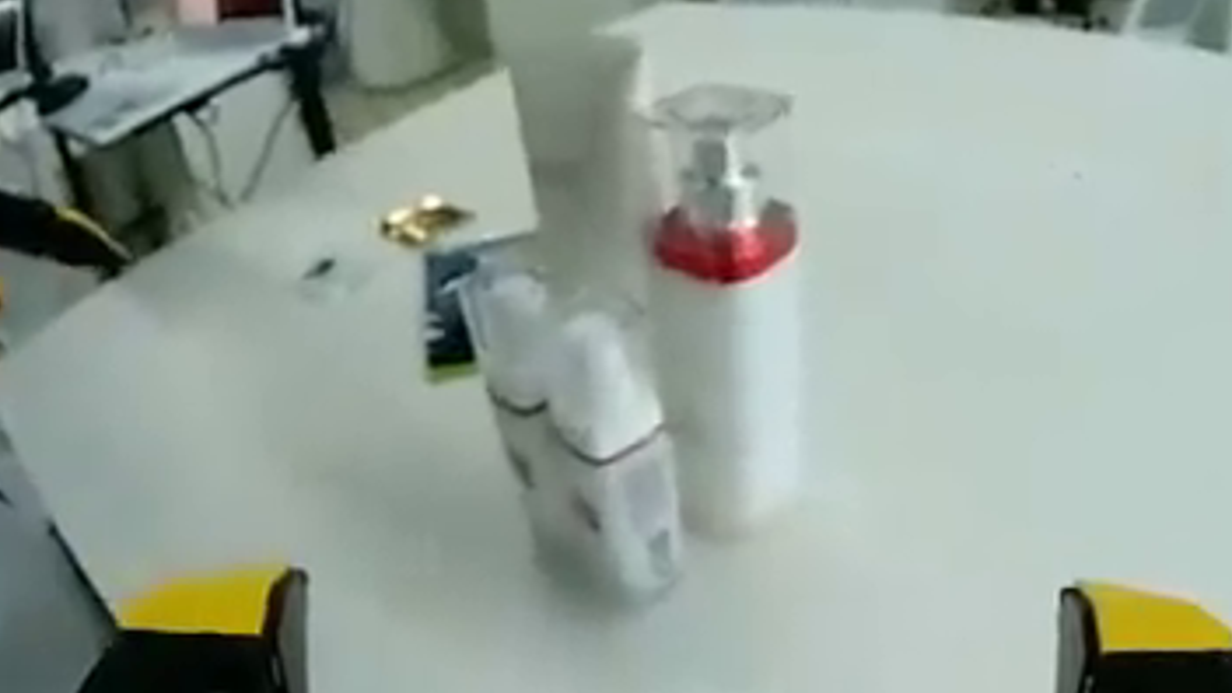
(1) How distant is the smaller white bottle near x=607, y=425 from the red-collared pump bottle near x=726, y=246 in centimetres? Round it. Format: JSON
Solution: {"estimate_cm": 6}
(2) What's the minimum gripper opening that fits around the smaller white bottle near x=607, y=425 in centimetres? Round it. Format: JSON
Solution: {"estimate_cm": 3}
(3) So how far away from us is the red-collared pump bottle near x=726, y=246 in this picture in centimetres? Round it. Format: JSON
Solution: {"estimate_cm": 21}
